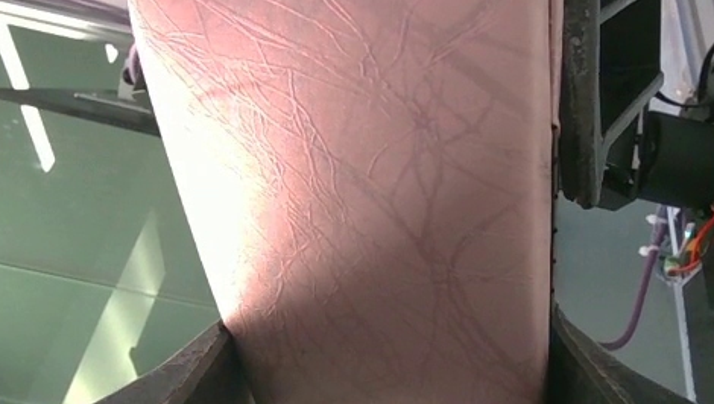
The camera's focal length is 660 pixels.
**Question:** How much distance separates the camera from the surface at column 353, row 110 (meters)?
**Answer:** 0.094

**Question:** Can you tell me whether the surface at column 505, row 274 or the surface at column 129, row 258 is closer to the camera?
**Answer:** surface at column 505, row 274

**Question:** Using depth, how far is the surface at column 353, row 110 from the surface at column 222, row 274 (meters)?
**Answer:** 0.041

**Question:** For the surface at column 6, row 219 and the surface at column 375, row 0, which is farther from the camera?
**Answer:** surface at column 6, row 219

**Question:** Is the surface at column 222, row 274 or is the surface at column 142, row 234 the farther one from the camera?
**Answer:** surface at column 142, row 234

**Question:** How far off is the surface at column 142, row 234 from the surface at column 6, row 219 (meters)?
**Answer:** 0.362

**Question:** Using depth, how far is the surface at column 375, row 0 from the surface at column 129, row 258 (meters)?
**Answer:** 1.789

